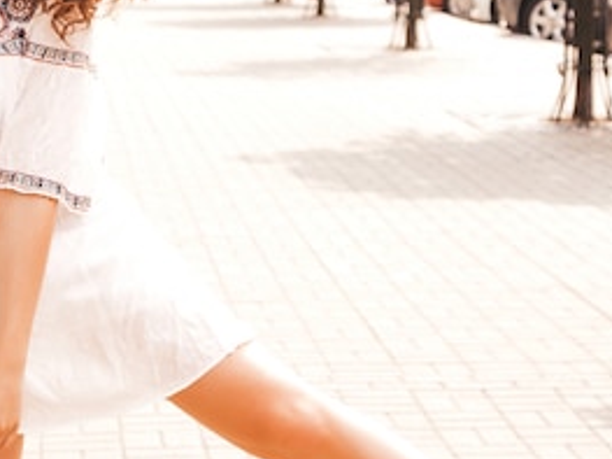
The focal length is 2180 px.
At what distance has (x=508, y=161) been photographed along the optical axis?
1337 centimetres

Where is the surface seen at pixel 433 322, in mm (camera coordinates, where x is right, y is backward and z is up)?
(479, -8166, -348)

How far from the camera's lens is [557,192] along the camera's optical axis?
12.0 m

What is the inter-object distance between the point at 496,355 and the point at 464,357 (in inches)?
4.8

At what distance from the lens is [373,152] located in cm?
1393

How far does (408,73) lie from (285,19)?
38.0 feet

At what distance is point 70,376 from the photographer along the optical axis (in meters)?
3.24

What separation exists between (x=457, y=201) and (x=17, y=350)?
8574mm

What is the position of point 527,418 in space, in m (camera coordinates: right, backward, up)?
(0.67, -6.64, -0.57)

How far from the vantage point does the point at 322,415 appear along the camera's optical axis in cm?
327

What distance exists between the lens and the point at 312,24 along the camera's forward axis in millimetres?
30376

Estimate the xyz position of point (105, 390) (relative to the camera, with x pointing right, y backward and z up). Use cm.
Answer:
(-30, -326, -24)

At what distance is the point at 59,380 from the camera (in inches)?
128

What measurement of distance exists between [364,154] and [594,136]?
1942 mm

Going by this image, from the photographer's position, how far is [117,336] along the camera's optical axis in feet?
10.6

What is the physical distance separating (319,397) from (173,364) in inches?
9.3

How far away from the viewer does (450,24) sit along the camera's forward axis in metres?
29.3

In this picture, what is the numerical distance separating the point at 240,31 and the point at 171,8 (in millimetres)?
8824
